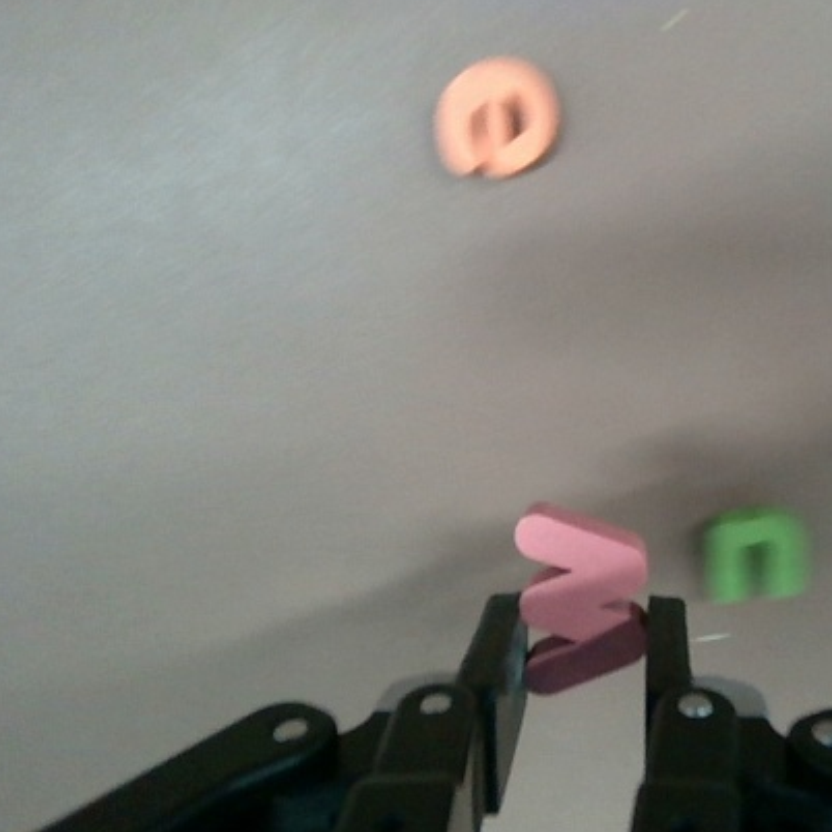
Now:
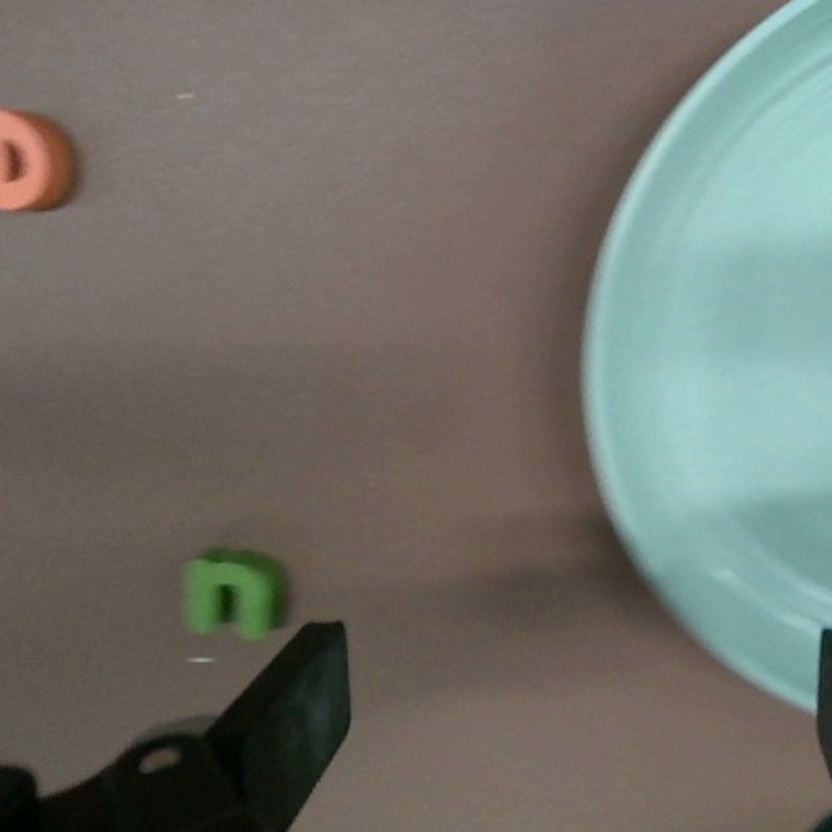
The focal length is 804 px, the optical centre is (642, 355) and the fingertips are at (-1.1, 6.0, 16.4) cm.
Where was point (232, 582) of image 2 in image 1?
[764, 539]
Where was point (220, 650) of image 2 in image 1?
[733, 624]
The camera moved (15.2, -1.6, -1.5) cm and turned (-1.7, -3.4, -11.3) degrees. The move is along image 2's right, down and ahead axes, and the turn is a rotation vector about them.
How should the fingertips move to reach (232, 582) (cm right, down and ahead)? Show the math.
Same point in image 1: (764, 539)
Lens distortion: small
Without the rotation = (764, 539) rotated by (1.7, 3.4, 11.3) degrees = (776, 541)
Shift in x = 776 - 232 = 544 px
Pixels from centre = 776 - 642 = 134 px
Depth = (focal length × move right - pixels from centre × move ahead) / shift = (804 × 15.2 - 134 × (-1.5)) / 544 = (12220.8 - (-201)) / 544 = 12421.8 / 544 = 22.8 cm
Right of the camera ≈ -11.8 cm
Down from the camera ≈ 6.5 cm
From the fingertips = (right, down, depth) - fingertips = (-11.8, 6.5, 22.8) - (-1.1, 6.0, 16.4) = (-10.7, 0.5, 6.4) cm
Would closing now pinch that exact spot? no
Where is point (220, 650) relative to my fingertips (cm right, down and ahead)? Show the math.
Same point in image 1: (733, 624)
Lens distortion: small
Without the rotation = (733, 624) rotated by (1.7, 3.4, 11.3) degrees = (728, 617)
Shift in x = 728 - 220 = 508 px
Pixels from centre = 728 - 642 = 86 px
Depth = (focal length × move right - pixels from centre × move ahead) / shift = (804 × 15.2 - 86 × (-1.5)) / 508 = (12220.8 - (-129)) / 508 = 12349.8 / 508 = 24.3 cm
Right of the camera ≈ -13.0 cm
Down from the camera ≈ 9.0 cm
From the fingertips = (right, down, depth) - fingertips = (-13.0, 9.0, 24.3) - (-1.1, 6.0, 16.4) = (-11.9, 3.0, 7.9) cm
Would closing now pinch that exact spot? no
